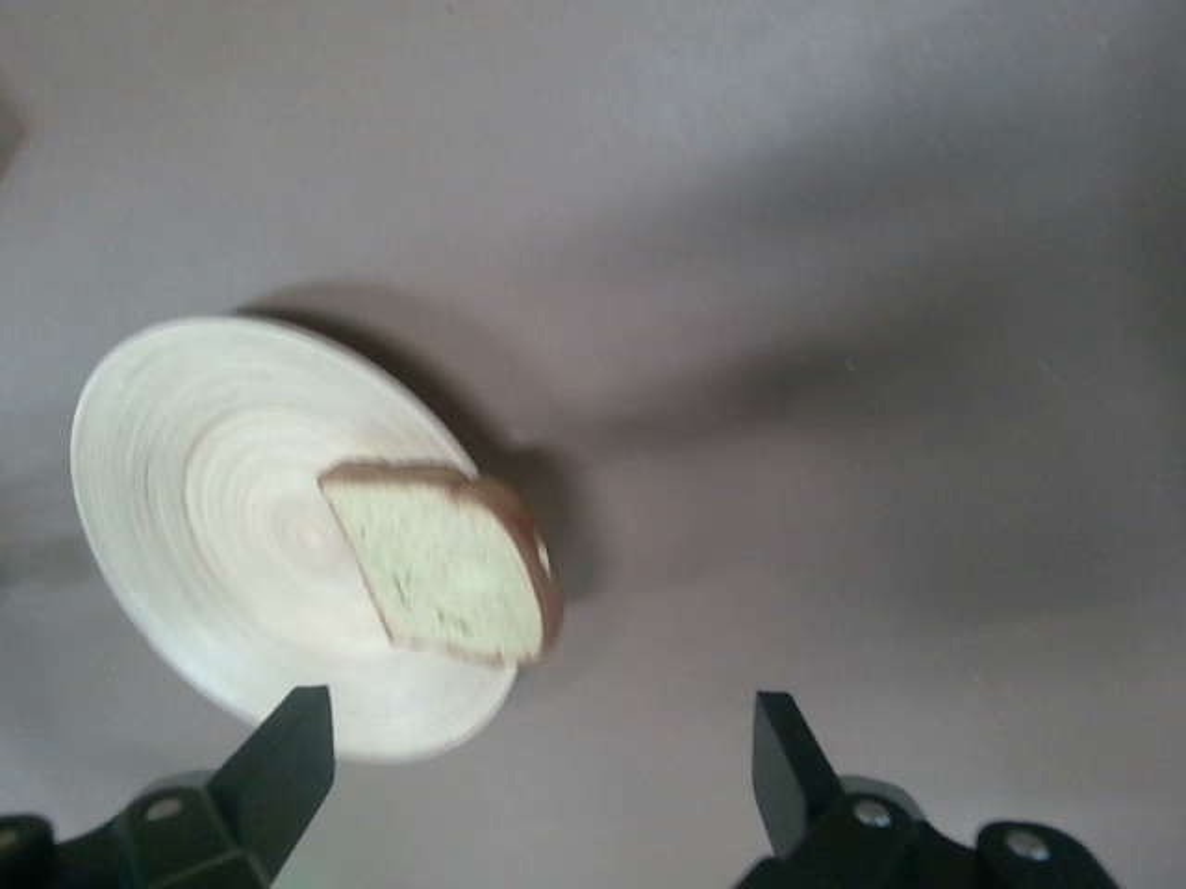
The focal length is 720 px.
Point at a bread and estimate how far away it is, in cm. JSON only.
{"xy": [447, 545], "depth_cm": 37.2}
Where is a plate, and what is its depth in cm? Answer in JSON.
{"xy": [212, 421], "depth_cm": 42.1}
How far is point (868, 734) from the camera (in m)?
0.409
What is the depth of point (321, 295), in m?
0.387
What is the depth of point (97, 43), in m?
0.360
